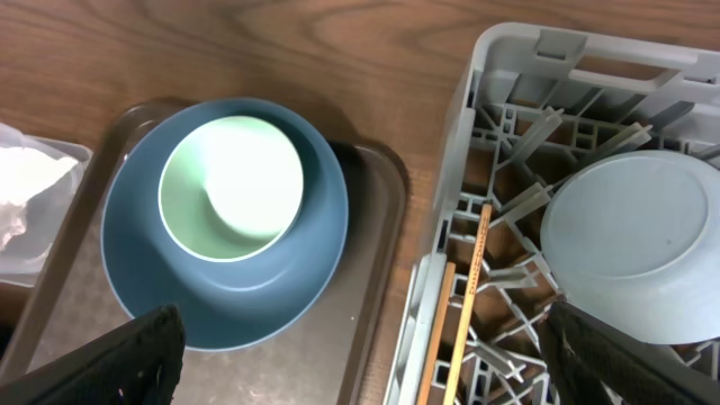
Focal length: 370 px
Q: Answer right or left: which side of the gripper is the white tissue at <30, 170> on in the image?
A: left
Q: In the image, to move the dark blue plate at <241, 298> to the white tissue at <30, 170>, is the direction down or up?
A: up
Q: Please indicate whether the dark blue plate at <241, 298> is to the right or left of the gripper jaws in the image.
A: left
